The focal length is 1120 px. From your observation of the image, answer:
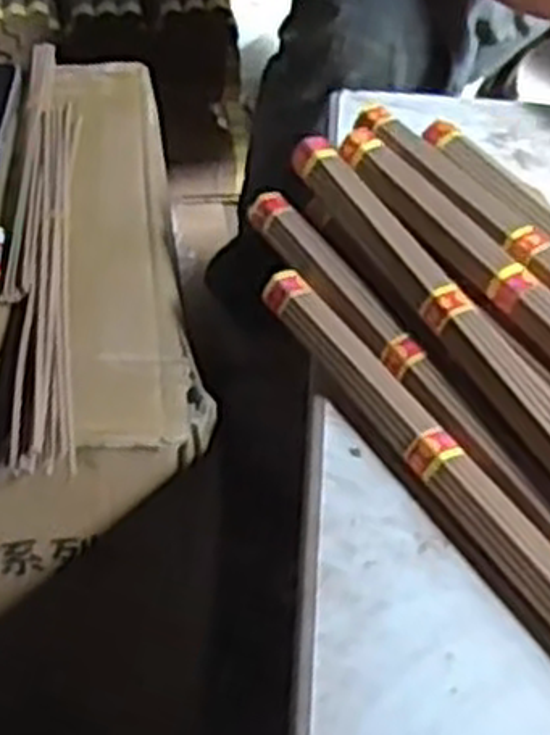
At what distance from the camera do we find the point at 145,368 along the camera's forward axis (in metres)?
0.680

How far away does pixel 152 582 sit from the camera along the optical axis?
34.09 inches

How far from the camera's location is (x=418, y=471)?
568mm

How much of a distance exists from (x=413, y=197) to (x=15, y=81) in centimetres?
36.5

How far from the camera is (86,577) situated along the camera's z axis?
2.841 ft

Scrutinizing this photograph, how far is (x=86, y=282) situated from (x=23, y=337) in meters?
0.070

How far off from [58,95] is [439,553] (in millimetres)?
502

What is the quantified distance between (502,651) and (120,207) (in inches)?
16.60

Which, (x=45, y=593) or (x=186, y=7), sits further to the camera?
(x=186, y=7)

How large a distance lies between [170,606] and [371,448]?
1.081 ft

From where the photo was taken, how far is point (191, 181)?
1409mm

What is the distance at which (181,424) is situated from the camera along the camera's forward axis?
65.6 cm

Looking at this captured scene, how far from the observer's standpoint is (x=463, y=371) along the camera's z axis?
0.597 m

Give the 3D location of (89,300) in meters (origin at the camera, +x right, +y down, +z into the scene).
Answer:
(-0.117, -0.042, 0.710)

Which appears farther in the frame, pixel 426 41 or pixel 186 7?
pixel 186 7

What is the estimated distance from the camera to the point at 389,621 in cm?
51.7

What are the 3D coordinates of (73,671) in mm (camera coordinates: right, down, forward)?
(-158, 239, 856)

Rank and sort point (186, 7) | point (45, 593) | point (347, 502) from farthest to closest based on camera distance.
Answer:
point (186, 7) → point (45, 593) → point (347, 502)

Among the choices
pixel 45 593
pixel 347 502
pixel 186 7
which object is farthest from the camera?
pixel 186 7

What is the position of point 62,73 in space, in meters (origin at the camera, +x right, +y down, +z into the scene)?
(-0.168, -0.228, 0.899)

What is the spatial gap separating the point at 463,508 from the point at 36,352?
26.2cm

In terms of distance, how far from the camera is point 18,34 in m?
1.244
